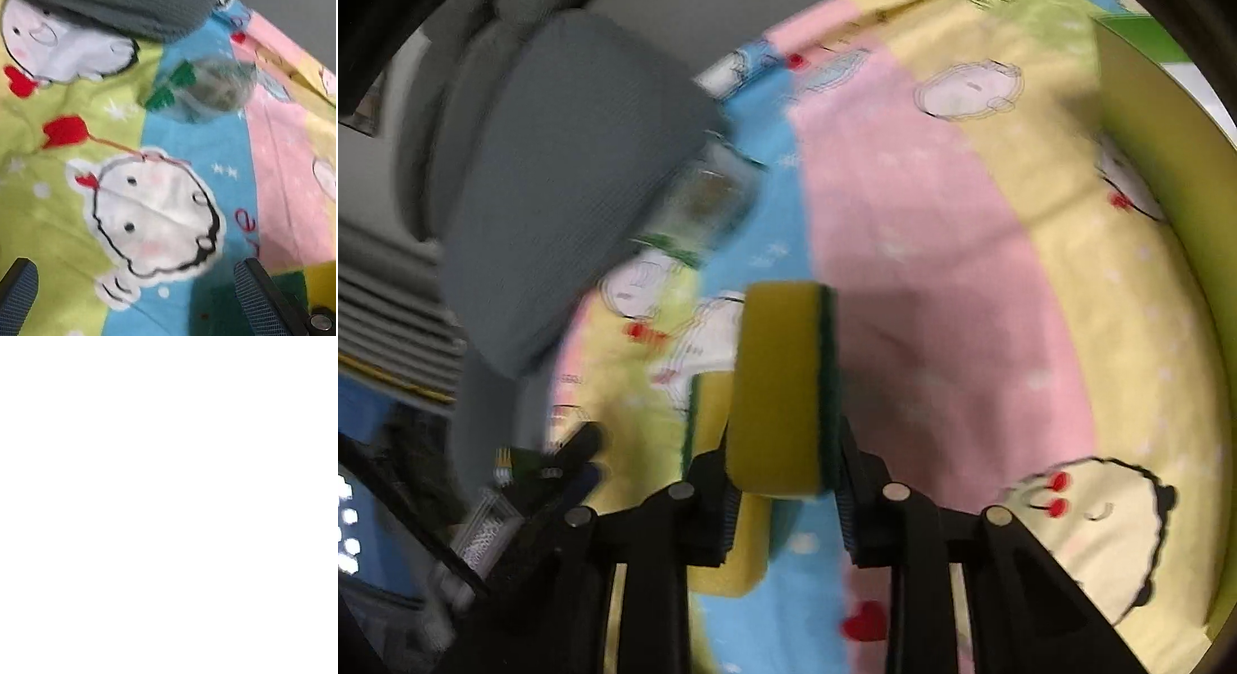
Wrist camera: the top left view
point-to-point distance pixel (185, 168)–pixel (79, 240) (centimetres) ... 10.8
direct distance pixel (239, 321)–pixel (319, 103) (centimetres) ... 45.8
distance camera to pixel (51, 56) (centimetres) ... 26.3
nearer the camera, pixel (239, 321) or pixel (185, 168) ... pixel (239, 321)
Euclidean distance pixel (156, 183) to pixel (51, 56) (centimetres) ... 16.5
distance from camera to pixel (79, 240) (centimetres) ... 17.1
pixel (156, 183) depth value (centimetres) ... 22.2
